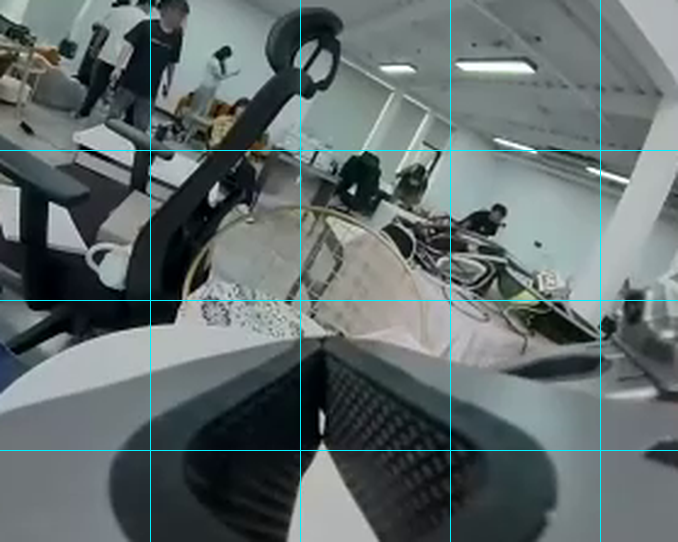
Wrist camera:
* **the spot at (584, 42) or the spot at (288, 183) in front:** The spot at (584, 42).
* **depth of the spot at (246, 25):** 4.24m.
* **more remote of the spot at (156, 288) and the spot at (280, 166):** The spot at (280, 166).
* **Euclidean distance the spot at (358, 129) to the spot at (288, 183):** 1.45m.
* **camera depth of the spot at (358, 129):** 4.65m.
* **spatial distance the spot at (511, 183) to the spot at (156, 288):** 5.56m.
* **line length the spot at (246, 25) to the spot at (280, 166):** 2.41m.
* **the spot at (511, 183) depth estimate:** 5.22m.
